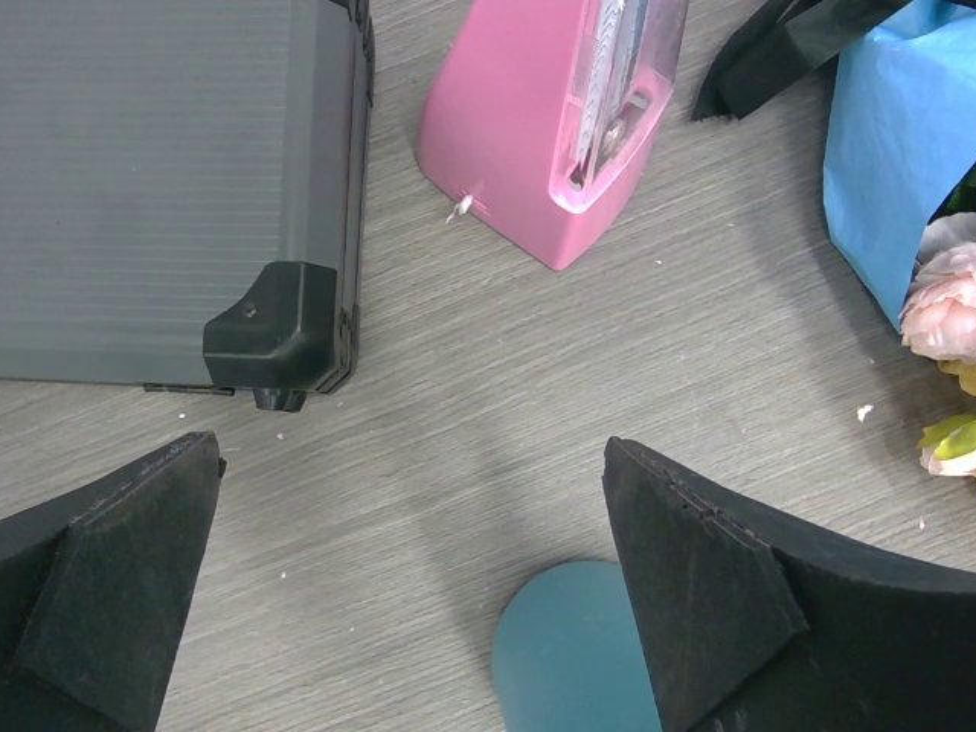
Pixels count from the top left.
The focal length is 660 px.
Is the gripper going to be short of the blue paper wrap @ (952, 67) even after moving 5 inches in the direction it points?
Yep.
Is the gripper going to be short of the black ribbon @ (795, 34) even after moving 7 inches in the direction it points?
Yep.
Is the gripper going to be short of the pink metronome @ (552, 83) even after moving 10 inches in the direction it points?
Nope.
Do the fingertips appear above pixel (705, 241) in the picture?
Nope.
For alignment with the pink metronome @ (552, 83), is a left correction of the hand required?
Nope.
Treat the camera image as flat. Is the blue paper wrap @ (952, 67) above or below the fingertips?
Above.
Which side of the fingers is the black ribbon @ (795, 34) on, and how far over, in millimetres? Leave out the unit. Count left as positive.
-178
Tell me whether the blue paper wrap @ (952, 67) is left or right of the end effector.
right
